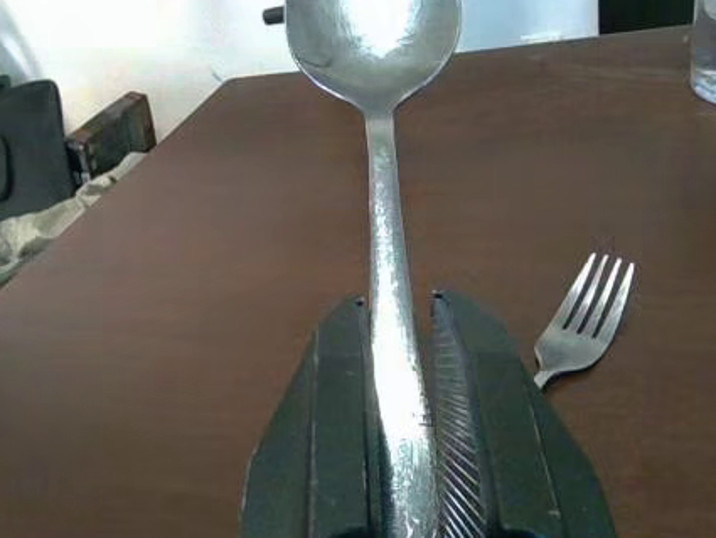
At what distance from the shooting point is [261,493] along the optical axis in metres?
0.072

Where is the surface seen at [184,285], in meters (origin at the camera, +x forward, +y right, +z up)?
(0.340, -0.087, -0.008)

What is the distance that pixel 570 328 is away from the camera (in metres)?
0.252

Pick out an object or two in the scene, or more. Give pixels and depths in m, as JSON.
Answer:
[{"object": "spoon", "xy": [376, 16], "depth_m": 0.140}]

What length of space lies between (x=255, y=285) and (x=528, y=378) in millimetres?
246

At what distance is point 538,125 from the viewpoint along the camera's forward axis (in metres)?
0.401

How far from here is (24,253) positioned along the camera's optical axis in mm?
997

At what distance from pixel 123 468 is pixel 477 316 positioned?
18.7 centimetres

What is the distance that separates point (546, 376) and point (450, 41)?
5.17 inches

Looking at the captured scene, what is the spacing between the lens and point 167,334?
1.010 ft

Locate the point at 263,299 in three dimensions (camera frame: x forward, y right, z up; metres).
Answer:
(0.314, -0.044, -0.014)

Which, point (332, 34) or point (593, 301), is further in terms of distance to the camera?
point (593, 301)

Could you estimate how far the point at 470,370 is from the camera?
0.088 metres

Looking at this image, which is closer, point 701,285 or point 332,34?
point 332,34

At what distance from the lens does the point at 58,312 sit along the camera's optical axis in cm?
34.6

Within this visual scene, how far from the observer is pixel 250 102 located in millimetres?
551

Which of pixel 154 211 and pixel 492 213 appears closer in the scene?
pixel 492 213

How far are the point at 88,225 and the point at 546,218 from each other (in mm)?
280
